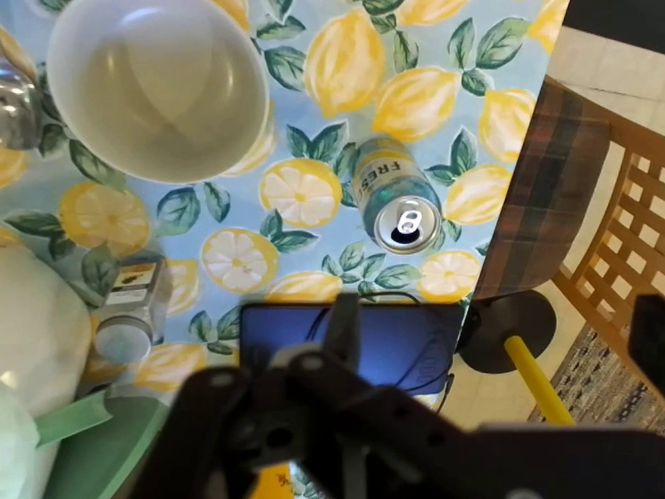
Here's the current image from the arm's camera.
**24 mm of clearance, enough for the can at (394,195)?
(1) Yes
(2) No**
2

